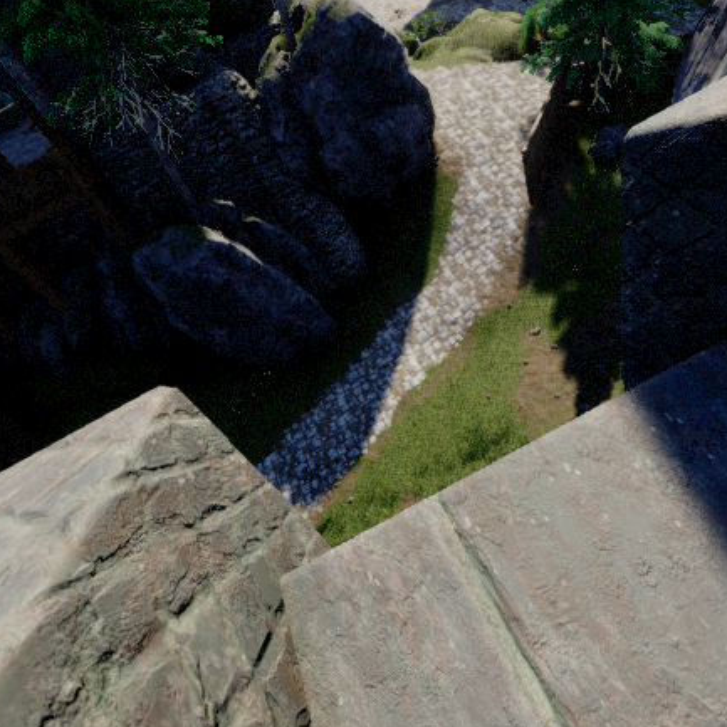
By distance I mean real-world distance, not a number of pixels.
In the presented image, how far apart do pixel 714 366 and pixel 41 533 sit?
1807 mm

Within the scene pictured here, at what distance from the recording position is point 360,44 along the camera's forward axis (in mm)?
17684

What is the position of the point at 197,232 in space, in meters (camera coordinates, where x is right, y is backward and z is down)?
(-4.90, -16.75, -3.77)

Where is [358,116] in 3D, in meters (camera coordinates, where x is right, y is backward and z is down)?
(-0.12, -18.89, -8.01)

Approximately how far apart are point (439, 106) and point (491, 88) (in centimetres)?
236

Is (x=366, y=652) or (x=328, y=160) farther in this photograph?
(x=328, y=160)

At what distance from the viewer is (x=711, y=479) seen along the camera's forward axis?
138cm

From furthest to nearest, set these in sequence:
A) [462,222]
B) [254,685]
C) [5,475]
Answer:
[462,222], [5,475], [254,685]

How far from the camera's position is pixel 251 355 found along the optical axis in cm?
1984

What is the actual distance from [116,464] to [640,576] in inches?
50.9

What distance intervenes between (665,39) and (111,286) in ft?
68.0

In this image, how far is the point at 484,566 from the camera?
1444 millimetres

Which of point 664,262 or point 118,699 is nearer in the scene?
point 118,699

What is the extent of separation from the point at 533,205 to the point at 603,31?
6725mm

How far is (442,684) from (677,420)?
1004 mm

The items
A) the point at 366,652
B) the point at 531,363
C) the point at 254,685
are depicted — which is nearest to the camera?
the point at 254,685

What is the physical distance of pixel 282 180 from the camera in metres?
20.2

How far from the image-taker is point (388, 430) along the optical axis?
54.6 feet

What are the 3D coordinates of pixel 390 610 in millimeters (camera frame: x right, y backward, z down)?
(77, -1454, 706)

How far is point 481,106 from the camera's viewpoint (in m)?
23.9

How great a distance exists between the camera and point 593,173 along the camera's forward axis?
68.4ft

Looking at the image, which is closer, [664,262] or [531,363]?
[664,262]

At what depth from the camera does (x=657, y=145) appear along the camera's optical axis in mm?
1622
